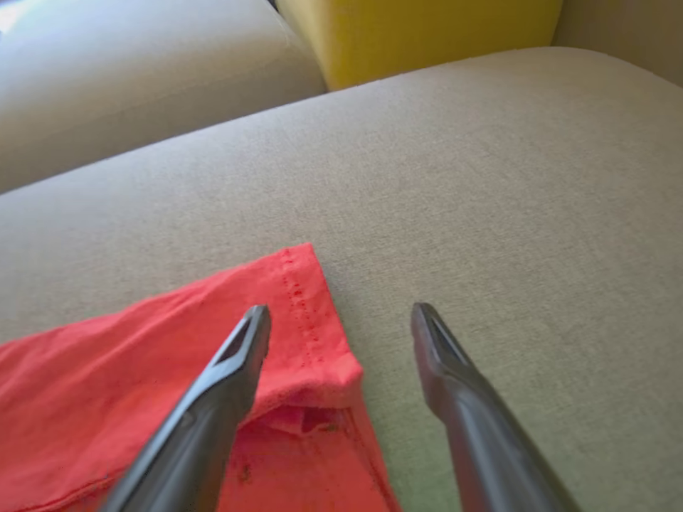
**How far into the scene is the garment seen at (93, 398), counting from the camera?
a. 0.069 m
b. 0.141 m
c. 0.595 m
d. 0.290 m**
b

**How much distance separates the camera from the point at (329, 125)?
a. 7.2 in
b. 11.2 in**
b

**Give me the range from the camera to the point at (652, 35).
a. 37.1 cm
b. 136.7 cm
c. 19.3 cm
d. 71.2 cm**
a

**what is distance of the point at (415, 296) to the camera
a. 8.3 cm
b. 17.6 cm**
b

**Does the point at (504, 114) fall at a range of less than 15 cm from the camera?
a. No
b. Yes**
a

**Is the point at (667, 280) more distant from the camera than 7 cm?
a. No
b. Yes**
b

